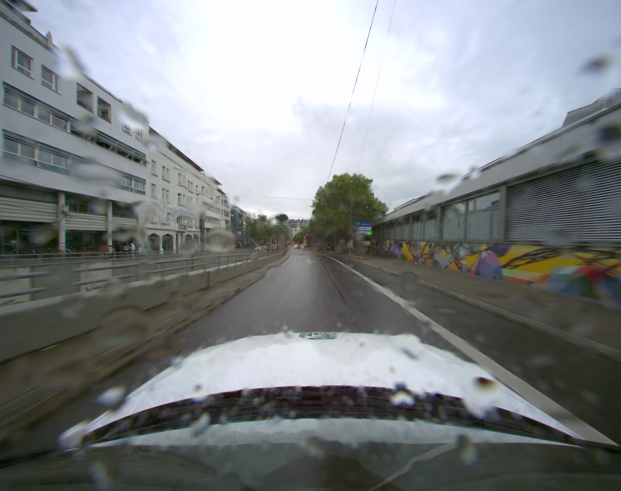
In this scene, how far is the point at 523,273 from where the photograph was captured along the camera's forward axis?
8869 mm

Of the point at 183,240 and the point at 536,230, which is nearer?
the point at 536,230

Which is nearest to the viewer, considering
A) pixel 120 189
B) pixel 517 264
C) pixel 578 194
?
pixel 578 194

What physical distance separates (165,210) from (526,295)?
40967 millimetres

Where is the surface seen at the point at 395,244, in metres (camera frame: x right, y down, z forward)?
(9.84, 0.06, 28.20)

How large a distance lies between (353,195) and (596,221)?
100 ft

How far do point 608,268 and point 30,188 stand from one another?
112ft

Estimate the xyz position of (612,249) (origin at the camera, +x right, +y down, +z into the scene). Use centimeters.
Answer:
(770, 13, 600)

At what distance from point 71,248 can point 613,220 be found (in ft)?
116

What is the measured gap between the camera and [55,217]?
21.1m

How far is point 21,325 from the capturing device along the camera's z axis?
2885 millimetres

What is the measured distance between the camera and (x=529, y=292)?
6909 mm

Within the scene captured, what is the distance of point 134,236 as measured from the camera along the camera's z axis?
103ft

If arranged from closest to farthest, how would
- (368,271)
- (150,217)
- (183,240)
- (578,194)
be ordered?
(578,194), (368,271), (150,217), (183,240)

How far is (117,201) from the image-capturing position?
2668cm

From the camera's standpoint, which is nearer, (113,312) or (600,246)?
(113,312)

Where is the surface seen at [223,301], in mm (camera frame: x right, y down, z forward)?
(-2539, 1566, 6454)

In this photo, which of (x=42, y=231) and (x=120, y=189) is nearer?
(x=42, y=231)

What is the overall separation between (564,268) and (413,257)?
1436 centimetres

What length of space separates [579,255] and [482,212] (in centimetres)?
553

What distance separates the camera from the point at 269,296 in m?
7.09

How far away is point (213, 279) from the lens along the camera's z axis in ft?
26.1

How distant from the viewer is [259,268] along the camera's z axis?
48.8ft
